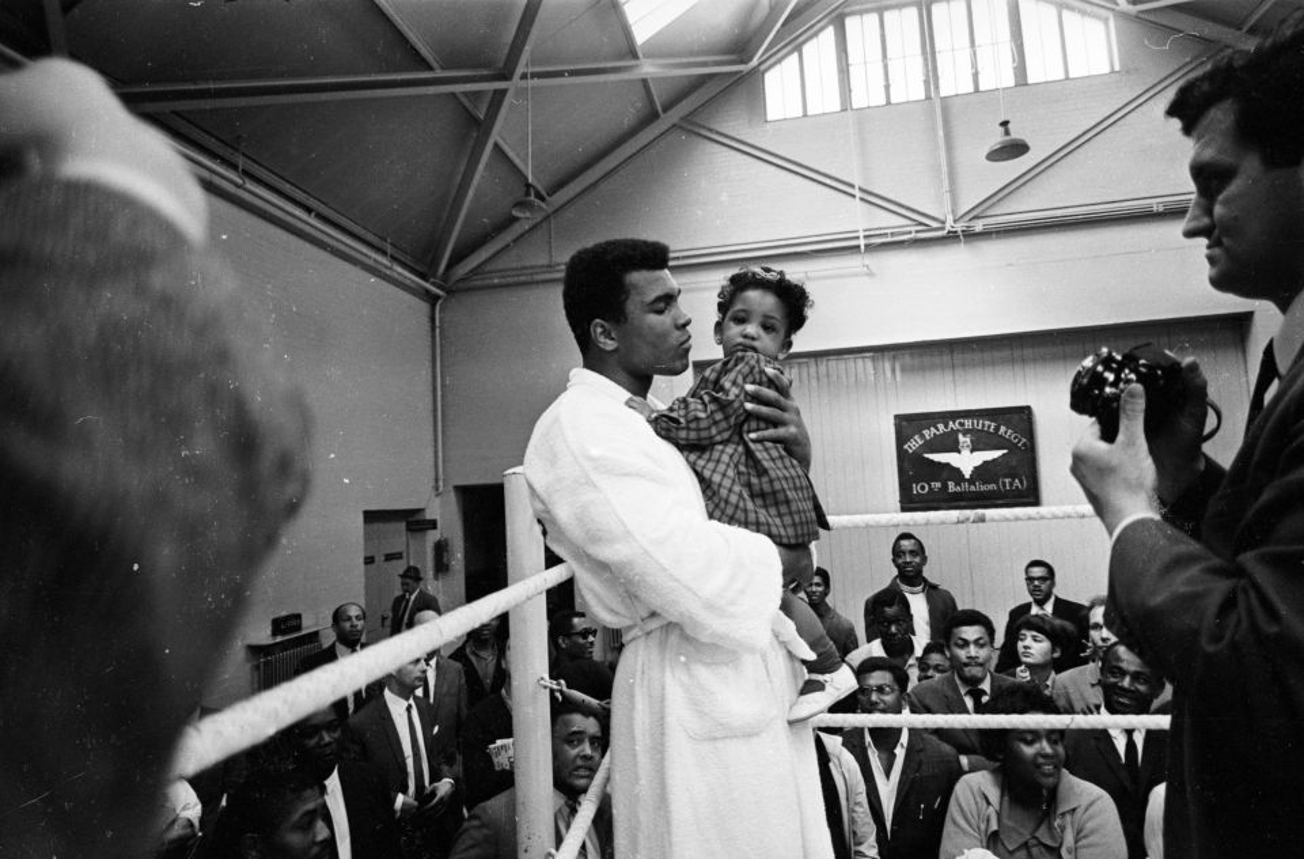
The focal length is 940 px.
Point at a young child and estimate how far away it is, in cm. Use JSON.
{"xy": [749, 462], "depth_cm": 164.1}
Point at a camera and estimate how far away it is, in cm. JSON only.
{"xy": [1122, 374], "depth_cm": 104.7}
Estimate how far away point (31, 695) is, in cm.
52.4
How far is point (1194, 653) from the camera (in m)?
0.865
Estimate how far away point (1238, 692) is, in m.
0.844
